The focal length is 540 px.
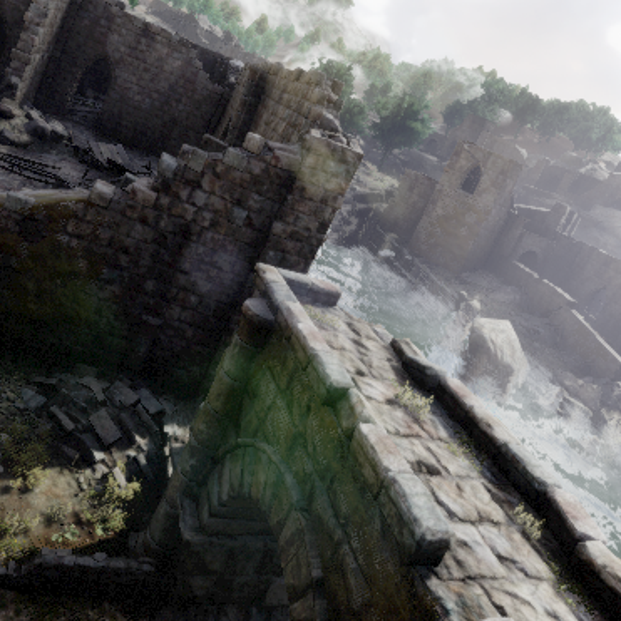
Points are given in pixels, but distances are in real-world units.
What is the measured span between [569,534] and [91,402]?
9.79 meters

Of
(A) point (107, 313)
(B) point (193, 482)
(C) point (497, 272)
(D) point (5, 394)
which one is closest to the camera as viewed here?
(B) point (193, 482)

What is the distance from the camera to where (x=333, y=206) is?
1272 cm

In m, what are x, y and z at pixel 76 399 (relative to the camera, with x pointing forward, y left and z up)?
(12.20, 5.12, -1.83)

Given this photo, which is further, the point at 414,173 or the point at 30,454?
the point at 414,173

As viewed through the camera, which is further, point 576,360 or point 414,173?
point 414,173

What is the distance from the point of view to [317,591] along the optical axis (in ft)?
18.9

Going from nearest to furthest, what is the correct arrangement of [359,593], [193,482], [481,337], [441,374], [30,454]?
[359,593]
[441,374]
[193,482]
[30,454]
[481,337]

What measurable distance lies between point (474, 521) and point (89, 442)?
838 centimetres

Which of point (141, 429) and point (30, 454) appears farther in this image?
point (141, 429)

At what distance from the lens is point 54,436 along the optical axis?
11.2 m

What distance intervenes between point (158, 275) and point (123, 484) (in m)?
4.53

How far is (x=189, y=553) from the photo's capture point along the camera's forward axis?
9110mm

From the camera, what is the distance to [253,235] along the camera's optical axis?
1292cm

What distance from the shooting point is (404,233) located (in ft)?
176

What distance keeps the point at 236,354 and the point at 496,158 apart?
43671 millimetres

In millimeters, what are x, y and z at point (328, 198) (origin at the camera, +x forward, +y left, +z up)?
(12593, -443, 2747)

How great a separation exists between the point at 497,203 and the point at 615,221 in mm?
37784

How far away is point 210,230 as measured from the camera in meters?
12.6

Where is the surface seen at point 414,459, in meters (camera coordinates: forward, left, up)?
(6.32, -1.16, -1.60)

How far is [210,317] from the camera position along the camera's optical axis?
1368cm

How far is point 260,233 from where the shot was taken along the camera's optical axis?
1294 cm

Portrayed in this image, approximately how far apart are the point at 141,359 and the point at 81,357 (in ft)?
4.58
